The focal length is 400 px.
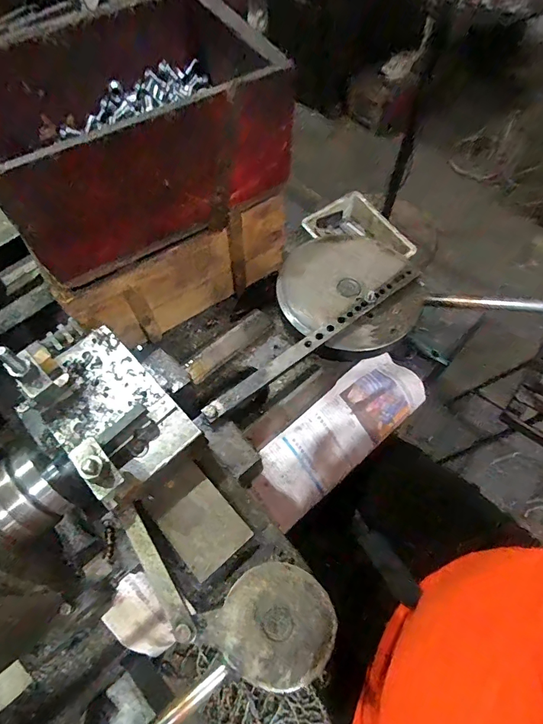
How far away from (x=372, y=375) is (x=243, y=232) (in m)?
0.286

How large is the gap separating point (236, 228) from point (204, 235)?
4.9cm

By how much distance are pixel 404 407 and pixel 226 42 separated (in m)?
0.562

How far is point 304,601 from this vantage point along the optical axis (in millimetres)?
337

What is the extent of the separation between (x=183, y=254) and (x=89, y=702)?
1.998 ft

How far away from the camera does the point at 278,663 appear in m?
0.315

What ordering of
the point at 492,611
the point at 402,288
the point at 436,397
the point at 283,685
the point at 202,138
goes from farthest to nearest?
the point at 436,397 > the point at 402,288 > the point at 202,138 > the point at 283,685 > the point at 492,611

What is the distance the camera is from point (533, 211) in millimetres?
1954

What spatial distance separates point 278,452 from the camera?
54.8 cm

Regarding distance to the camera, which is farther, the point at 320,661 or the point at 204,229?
the point at 204,229

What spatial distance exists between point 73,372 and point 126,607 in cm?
30.2

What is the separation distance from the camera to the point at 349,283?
55.0cm

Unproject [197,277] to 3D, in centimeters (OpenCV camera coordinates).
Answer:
(-11.6, -12.6, 63.2)

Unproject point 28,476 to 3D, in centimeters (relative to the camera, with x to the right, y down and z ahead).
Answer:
(-20.3, 9.7, 31.9)

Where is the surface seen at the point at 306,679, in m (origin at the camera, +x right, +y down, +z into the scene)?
(0.030, 0.270, 0.310)

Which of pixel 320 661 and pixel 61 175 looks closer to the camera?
pixel 320 661

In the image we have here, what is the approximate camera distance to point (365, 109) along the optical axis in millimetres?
2221

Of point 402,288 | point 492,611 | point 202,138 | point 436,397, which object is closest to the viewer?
point 492,611

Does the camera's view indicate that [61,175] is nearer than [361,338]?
Yes

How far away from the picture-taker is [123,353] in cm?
43.7

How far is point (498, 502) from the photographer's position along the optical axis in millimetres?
1284

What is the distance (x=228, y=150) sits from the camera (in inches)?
19.26

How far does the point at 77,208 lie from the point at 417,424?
48.12 inches
